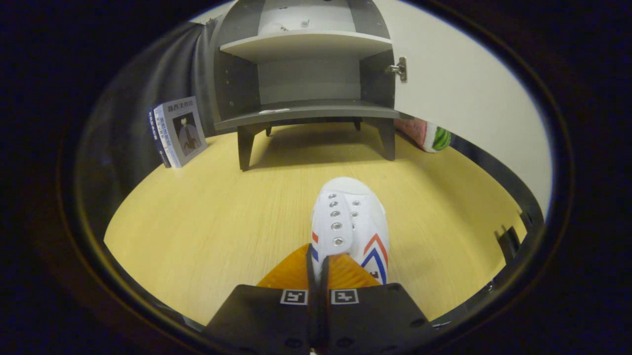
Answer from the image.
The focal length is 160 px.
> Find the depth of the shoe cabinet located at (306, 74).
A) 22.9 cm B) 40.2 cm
B) 40.2 cm
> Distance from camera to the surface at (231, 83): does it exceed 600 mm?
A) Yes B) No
B) No
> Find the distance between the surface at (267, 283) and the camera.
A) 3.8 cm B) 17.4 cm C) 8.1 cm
C) 8.1 cm
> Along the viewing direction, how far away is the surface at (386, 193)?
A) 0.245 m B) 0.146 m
A) 0.245 m
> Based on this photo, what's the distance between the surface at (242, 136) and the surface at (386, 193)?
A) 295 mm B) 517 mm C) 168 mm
A) 295 mm
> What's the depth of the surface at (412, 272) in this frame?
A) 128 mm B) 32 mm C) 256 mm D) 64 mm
A) 128 mm
